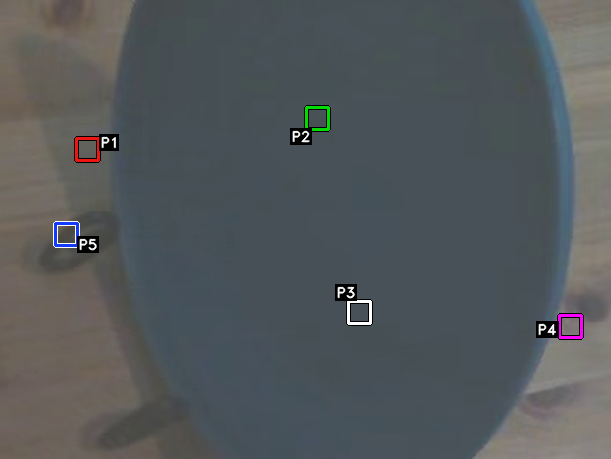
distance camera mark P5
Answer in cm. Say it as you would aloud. Forty-one centimetres
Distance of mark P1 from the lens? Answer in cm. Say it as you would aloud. Forty-three centimetres
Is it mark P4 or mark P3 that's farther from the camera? Mark P4
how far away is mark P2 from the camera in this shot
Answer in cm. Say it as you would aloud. Thirty-four centimetres
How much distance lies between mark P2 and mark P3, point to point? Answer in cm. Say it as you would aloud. Six centimetres
